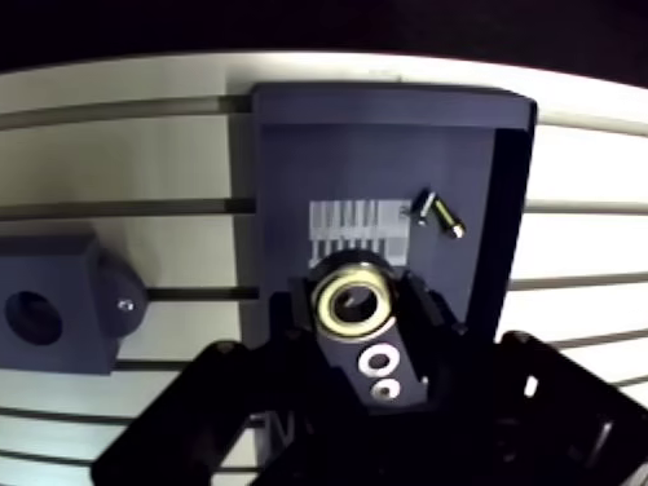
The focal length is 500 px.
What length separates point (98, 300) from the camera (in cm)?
22.9

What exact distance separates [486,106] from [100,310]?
20.7cm

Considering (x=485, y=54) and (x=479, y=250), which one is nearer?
(x=485, y=54)

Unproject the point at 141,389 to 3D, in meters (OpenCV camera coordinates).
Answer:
(-0.111, 0.091, 0.281)

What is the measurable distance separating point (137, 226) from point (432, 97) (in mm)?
153

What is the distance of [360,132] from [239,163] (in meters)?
0.058

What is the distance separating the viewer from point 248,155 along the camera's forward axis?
0.227 m

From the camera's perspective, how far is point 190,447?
0.315 feet

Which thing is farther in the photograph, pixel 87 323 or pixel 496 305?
pixel 496 305

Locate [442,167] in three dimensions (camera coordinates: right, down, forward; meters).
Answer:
(0.058, -0.036, 0.234)

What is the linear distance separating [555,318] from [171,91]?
0.263 meters

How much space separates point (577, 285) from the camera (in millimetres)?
290

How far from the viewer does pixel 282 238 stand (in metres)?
0.241

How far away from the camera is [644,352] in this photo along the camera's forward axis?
0.329m

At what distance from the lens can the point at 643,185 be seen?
262 millimetres

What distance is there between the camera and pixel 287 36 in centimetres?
20.9
